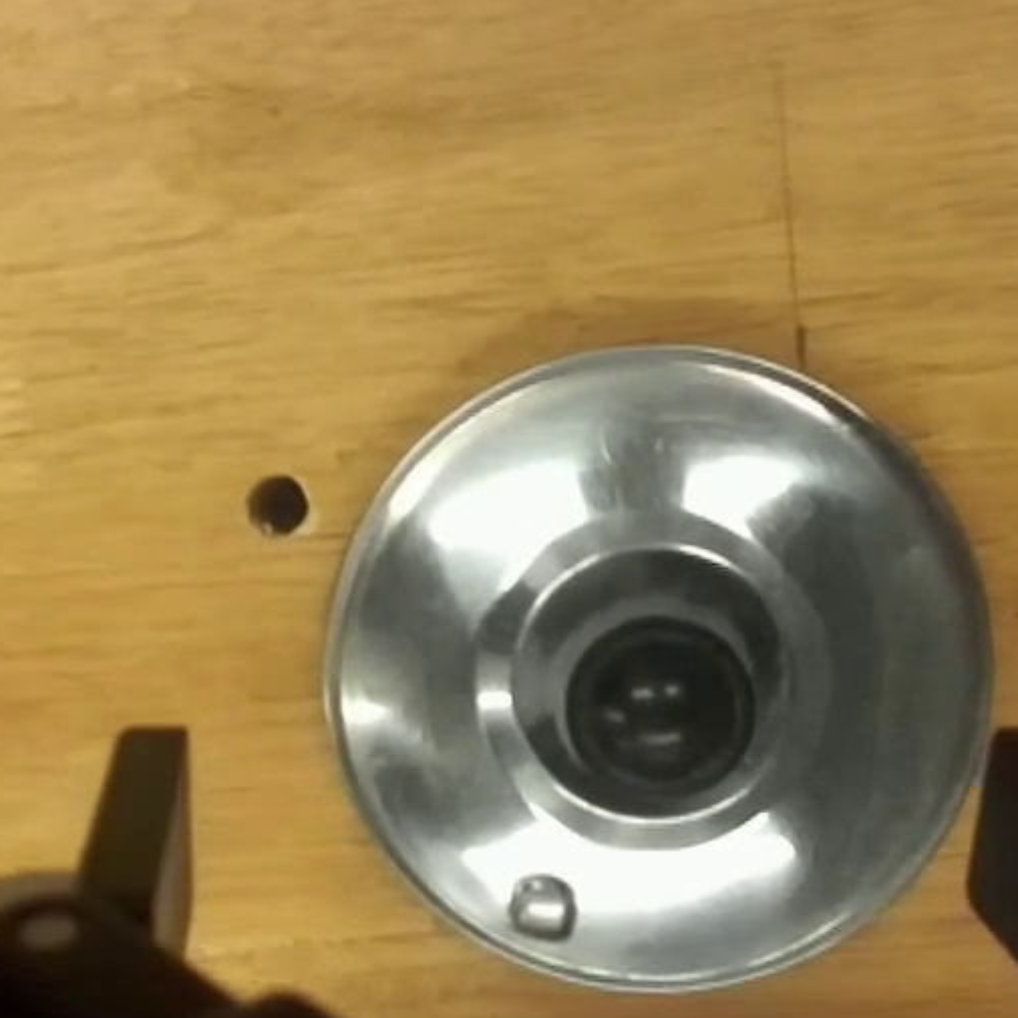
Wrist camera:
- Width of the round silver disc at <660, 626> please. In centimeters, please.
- around 9 centimeters
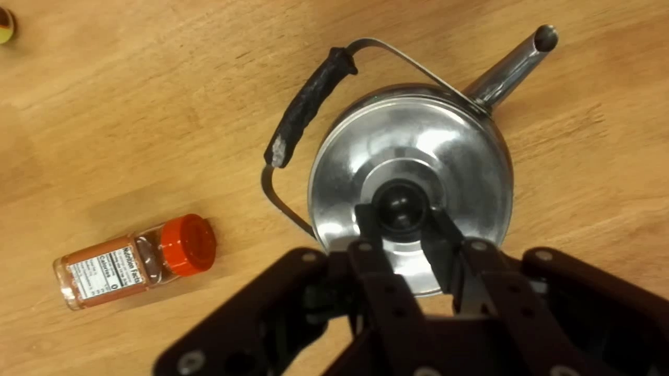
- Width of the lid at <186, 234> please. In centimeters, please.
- around 4 centimeters
